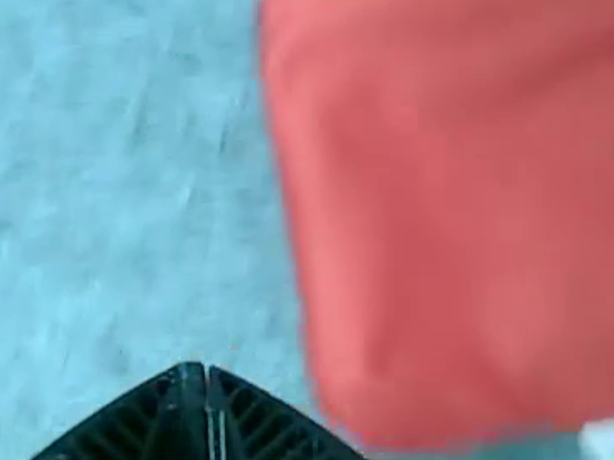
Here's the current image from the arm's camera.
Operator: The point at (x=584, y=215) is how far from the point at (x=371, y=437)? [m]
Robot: around 0.099 metres
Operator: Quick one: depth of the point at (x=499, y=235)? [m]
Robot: around 0.252 metres
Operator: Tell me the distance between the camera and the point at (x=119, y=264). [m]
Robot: around 0.241 metres
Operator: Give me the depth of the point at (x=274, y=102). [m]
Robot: around 0.237 metres
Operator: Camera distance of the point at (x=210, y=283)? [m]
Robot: around 0.246 metres
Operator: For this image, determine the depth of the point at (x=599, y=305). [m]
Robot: around 0.261 metres
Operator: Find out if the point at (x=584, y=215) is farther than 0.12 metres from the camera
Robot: yes
